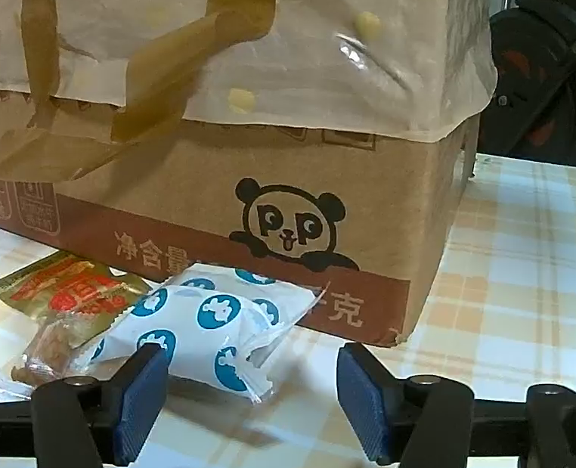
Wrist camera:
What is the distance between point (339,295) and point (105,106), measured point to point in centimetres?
12.6
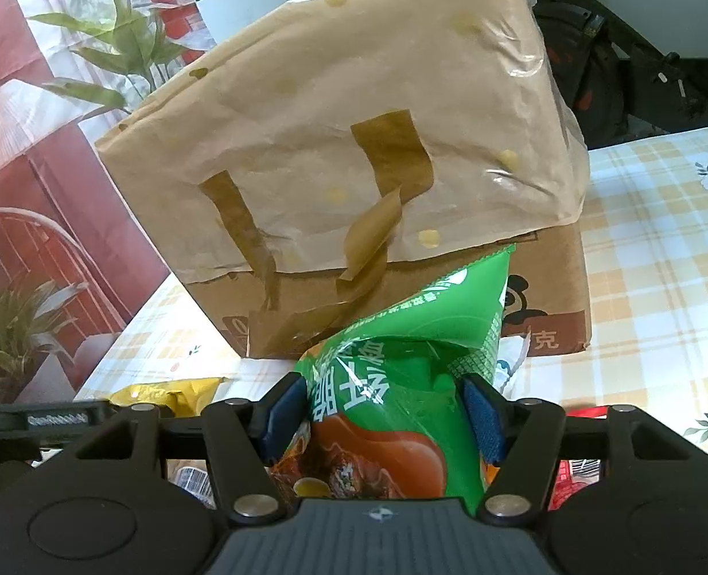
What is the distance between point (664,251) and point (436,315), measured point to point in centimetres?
22.9
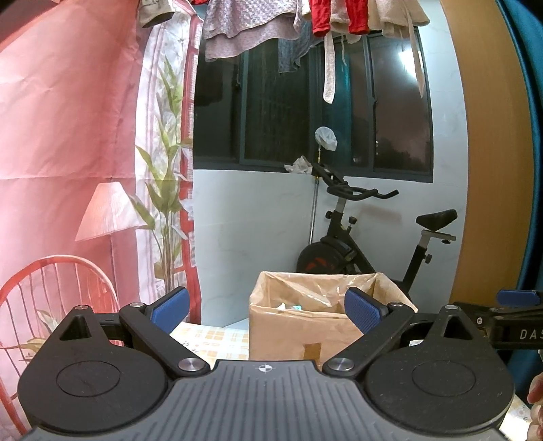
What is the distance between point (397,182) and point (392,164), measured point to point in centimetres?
18.6
